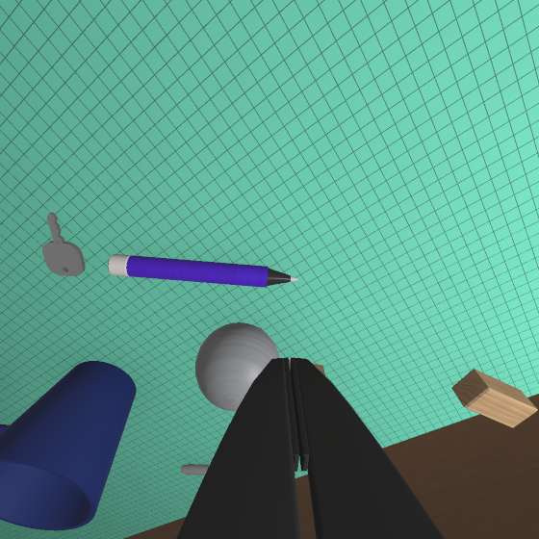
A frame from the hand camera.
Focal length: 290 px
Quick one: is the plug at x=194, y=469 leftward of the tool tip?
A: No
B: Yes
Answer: B
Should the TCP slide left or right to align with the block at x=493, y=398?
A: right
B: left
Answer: A
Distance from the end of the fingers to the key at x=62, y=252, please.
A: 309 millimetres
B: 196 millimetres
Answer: B
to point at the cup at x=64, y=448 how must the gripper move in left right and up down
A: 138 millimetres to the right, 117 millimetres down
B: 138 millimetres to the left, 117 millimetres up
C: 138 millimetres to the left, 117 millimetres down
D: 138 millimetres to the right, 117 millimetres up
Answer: C
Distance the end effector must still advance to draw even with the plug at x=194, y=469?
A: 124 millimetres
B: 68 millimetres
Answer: A
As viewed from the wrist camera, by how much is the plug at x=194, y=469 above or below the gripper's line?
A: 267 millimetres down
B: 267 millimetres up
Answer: A
